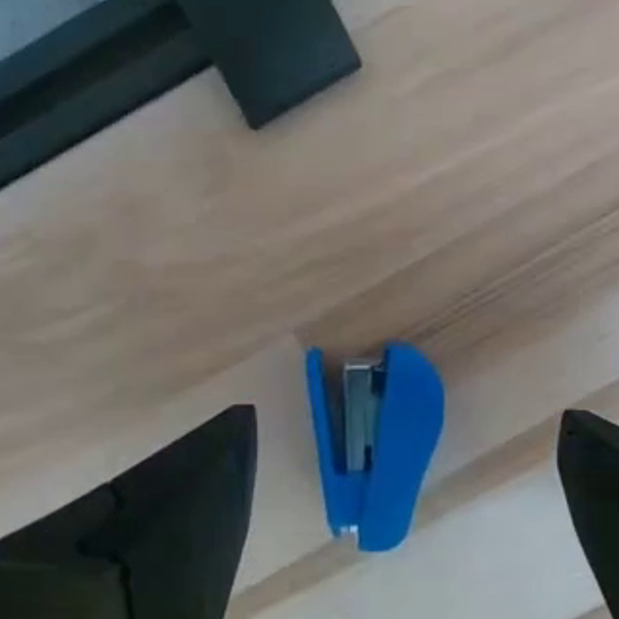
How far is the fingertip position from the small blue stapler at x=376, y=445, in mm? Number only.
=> 10
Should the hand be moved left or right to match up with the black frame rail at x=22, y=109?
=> left
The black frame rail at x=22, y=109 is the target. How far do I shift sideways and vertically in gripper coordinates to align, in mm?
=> 74 to the left / 53 up
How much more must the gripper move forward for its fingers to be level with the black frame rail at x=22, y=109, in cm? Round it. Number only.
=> 3
